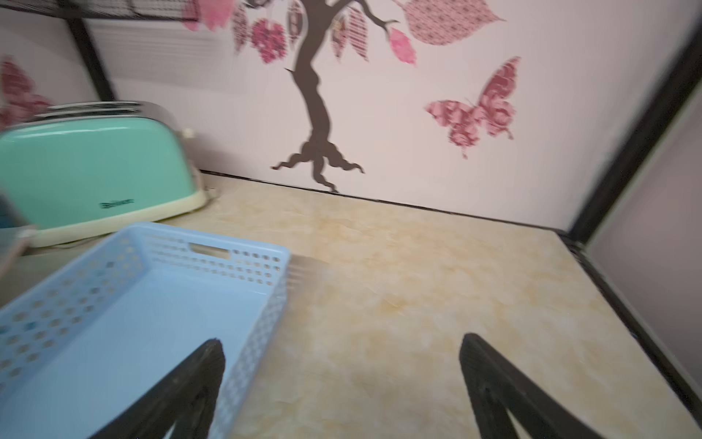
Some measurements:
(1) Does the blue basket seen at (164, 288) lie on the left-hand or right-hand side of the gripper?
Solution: left
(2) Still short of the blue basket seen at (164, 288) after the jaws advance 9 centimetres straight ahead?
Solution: yes
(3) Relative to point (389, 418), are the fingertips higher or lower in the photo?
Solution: higher
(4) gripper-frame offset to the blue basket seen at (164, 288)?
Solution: left: 26.7 centimetres; down: 17.3 centimetres; forward: 21.5 centimetres
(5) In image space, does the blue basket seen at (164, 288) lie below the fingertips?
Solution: no
